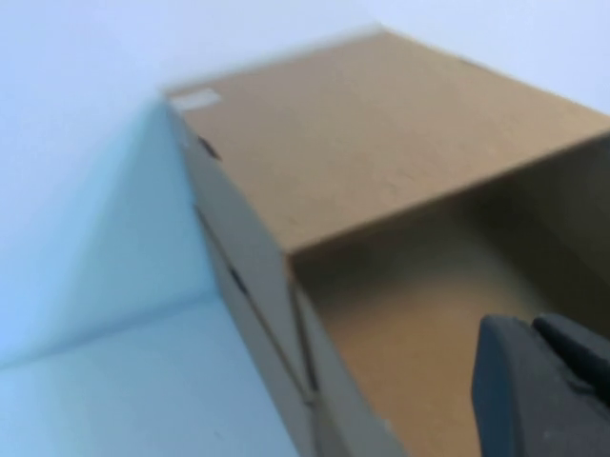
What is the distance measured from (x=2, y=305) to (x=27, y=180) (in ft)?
0.415

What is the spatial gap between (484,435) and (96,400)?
0.472 m

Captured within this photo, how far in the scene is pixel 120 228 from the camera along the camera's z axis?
0.524 meters

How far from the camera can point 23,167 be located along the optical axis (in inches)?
18.27

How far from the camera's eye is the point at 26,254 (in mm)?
504

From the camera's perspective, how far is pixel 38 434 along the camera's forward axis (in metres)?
0.488

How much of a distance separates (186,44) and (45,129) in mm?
129

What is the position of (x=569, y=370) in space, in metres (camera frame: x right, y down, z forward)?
(0.042, 0.022, 0.094)

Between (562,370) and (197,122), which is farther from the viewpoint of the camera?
(197,122)

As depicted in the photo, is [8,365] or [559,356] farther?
[8,365]

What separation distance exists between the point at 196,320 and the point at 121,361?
0.264 feet

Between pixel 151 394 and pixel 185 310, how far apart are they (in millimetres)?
111

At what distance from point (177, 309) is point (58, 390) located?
132 millimetres

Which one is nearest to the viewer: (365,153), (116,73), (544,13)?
(365,153)

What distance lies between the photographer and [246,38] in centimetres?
47.6

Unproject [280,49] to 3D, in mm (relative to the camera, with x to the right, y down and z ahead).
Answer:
(-22, -155, 491)

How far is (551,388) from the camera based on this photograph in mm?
86

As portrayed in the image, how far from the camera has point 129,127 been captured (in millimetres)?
478

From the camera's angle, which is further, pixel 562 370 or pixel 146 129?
pixel 146 129

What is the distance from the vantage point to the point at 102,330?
573 millimetres

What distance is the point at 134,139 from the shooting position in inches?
19.11

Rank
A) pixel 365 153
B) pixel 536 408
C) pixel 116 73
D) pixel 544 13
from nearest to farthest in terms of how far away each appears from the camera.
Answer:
1. pixel 536 408
2. pixel 365 153
3. pixel 116 73
4. pixel 544 13

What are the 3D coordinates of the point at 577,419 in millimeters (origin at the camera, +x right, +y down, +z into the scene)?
(36, 25, 78)
